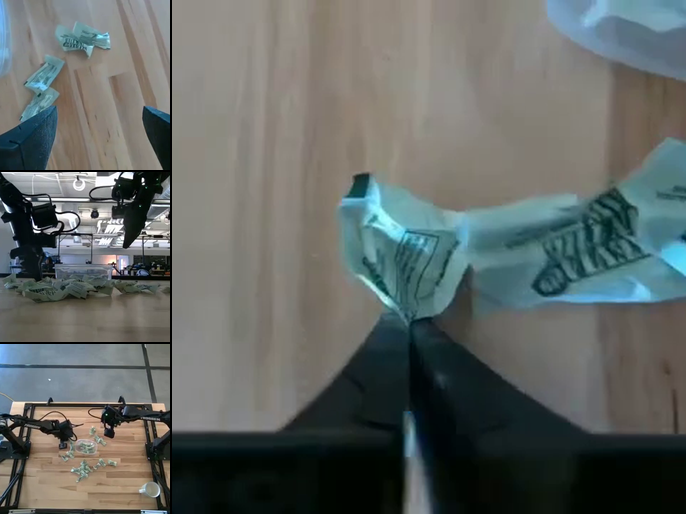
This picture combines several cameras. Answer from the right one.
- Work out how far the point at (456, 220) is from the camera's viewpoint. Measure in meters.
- 0.103 meters
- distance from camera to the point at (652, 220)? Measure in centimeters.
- 10.5 centimeters
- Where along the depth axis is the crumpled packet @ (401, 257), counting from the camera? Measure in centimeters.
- 10.0 centimeters
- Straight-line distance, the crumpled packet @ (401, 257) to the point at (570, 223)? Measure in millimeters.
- 38 millimeters
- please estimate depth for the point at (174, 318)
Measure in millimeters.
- 104 millimeters
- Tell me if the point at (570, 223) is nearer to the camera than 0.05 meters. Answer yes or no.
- No
